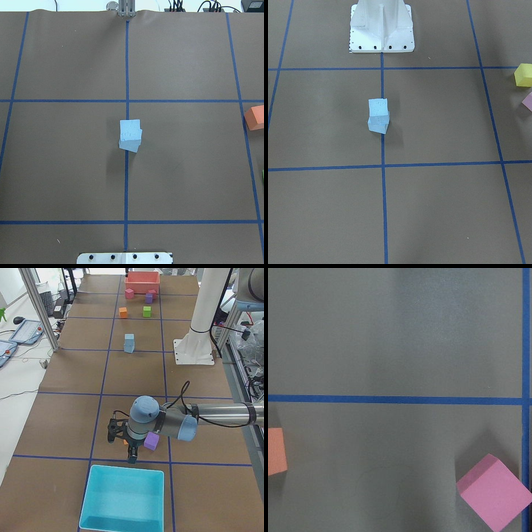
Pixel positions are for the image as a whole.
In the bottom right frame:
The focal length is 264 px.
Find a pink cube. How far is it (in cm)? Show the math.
Pixel: (494, 492)
Edges: (471, 468), (516, 516)
Span in pixels = √((516 - 471)² + (516 - 468)²) = 66 px
Real span ≈ 7.8 cm
Distance from the camera = focal length × real span / span in pixels = 264 × 7.8 / 66 = 31.2 cm
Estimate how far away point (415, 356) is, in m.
0.371
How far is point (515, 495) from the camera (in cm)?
29.5
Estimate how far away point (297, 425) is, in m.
0.374
